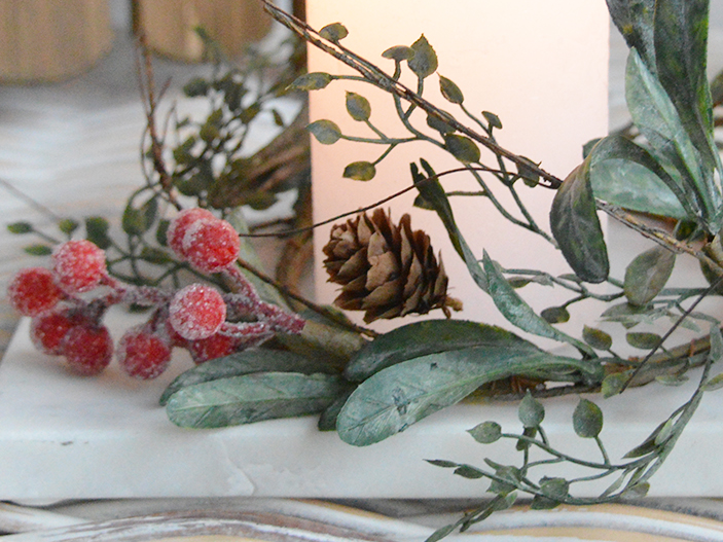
In real life, the red berry cluster at (x=174, y=313) is about 63 millimetres long.
Measured from the camera, the white marble slab at (x=716, y=454) is 472 millimetres away.
From where the picture was taken, the white pillar candle is about 480 millimetres away.
To grasp the small pinecone at (x=385, y=267), the gripper must open about 24 millimetres.
